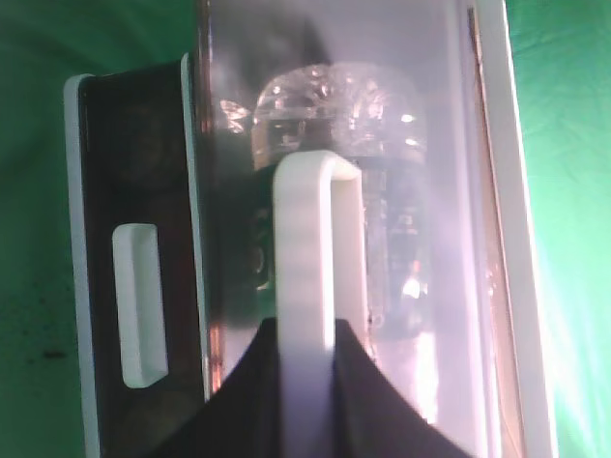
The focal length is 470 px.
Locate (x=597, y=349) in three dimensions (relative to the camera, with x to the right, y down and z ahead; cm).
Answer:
(26.0, 10.7, 42.8)

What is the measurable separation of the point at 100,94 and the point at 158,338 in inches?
6.26

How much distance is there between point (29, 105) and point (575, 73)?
1.501 ft

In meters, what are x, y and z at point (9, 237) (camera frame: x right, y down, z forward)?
(-0.193, 0.005, 0.313)

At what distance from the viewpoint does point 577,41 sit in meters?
0.439

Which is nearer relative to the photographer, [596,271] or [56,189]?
[56,189]

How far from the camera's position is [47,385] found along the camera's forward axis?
0.317 meters

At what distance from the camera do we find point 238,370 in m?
0.089

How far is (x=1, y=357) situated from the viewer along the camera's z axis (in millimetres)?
301

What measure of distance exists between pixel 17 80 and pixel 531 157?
1.386ft

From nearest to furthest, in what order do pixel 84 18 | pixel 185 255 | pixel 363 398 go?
pixel 363 398 → pixel 185 255 → pixel 84 18

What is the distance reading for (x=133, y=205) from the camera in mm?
296

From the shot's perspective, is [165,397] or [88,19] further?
[88,19]

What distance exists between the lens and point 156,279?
29.0 centimetres

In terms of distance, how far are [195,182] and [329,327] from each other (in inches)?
7.96

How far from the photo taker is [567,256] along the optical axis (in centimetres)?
42.8

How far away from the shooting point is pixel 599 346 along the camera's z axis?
0.428m

